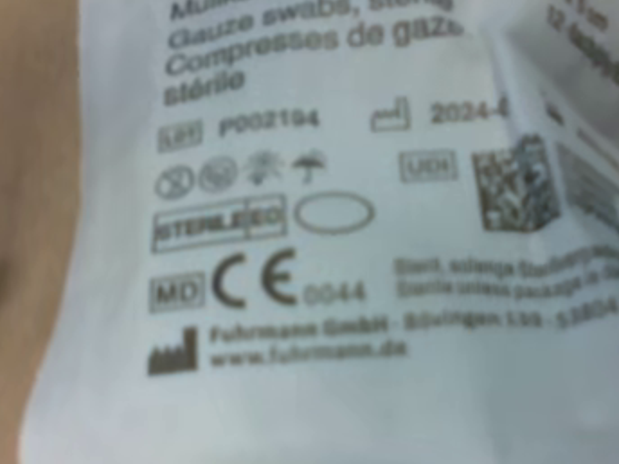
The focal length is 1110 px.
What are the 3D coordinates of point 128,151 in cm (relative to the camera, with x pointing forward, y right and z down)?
(10.6, -1.7, -0.8)

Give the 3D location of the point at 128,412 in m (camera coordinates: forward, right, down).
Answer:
(0.090, -0.015, 0.015)

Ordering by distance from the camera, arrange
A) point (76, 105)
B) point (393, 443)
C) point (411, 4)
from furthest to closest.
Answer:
point (76, 105)
point (411, 4)
point (393, 443)

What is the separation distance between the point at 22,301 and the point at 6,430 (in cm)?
1.6

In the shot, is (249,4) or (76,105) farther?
(76,105)

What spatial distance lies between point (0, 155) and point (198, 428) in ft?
0.203

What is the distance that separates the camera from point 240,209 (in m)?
0.097

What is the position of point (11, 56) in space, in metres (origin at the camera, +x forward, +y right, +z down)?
(0.144, -0.038, -0.022)

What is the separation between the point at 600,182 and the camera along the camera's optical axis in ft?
0.327

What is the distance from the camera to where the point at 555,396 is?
86 millimetres

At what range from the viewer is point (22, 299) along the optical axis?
4.99 inches

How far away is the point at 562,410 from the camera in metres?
0.085

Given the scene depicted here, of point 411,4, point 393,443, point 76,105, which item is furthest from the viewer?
point 76,105

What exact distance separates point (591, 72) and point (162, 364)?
5.0 centimetres

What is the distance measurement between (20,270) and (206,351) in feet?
0.150

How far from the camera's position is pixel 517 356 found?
0.088m

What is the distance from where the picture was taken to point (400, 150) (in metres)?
0.098

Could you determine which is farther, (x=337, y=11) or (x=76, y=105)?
(x=76, y=105)

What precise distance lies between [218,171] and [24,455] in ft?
0.097

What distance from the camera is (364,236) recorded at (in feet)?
0.308

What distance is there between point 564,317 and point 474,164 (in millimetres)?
16

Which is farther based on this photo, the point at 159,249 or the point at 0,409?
the point at 0,409

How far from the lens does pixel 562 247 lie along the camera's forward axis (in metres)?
0.092
